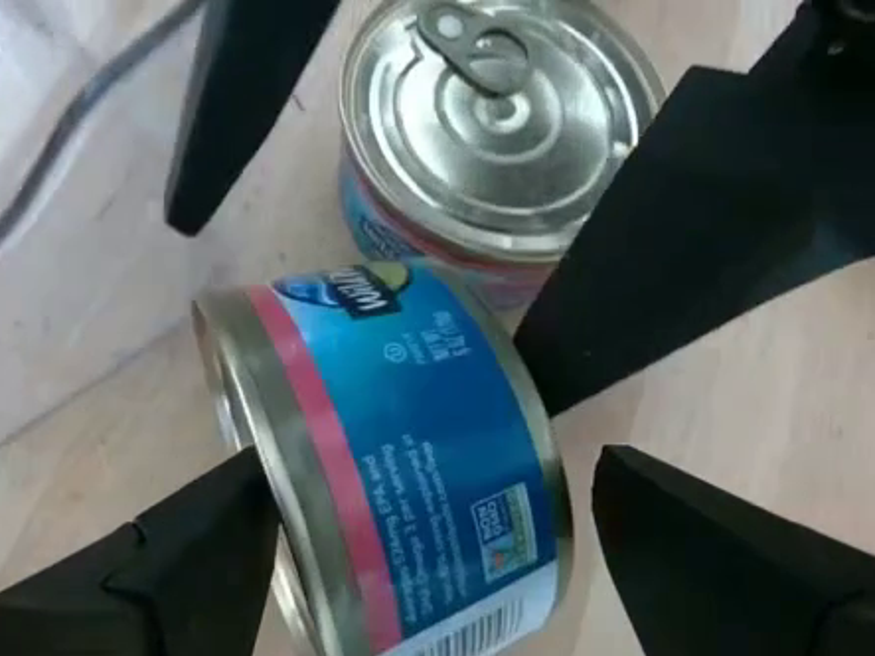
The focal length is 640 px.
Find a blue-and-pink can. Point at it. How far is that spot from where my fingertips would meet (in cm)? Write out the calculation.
Where the fingertips would meet: at (434, 470), depth ≈ 10.9 cm
Blue-and-pink can: at (390, 475), depth ≈ 8.7 cm
Ahead = object depth − fingertip depth = 8.7 − 10.9 = -2.2 cm
Right of the fingertips ≈ -0.8 cm
Down from the fingertips ≈ -0.3 cm
Straight-line distance = √(ahead² + right² + down²) = √((-2.2)² + (-0.8)² + (-0.3)²) = 2.4 cm
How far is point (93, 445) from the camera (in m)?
0.161
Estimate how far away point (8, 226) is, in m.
0.175
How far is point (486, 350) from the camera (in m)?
0.098
